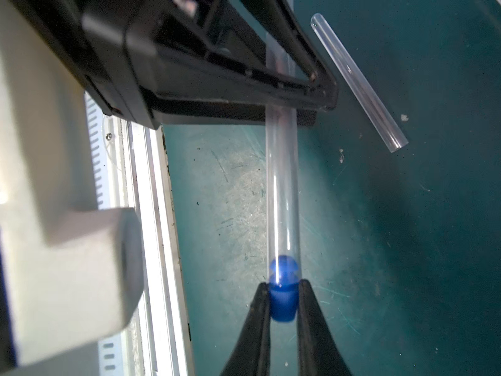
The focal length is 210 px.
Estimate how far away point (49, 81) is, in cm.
5.6
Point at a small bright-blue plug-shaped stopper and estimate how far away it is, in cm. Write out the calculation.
Location: (281, 302)
Opposite edges: (268, 288), (298, 289)
Apparent size = √((298 − 268)² + (289 − 288)²) = 30 px
True size ≈ 1.2 cm
Depth = focal length × true size / apparent size = 210 × 1.2 / 30 = 8.4 cm
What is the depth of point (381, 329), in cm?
17.1
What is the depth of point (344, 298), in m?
0.18
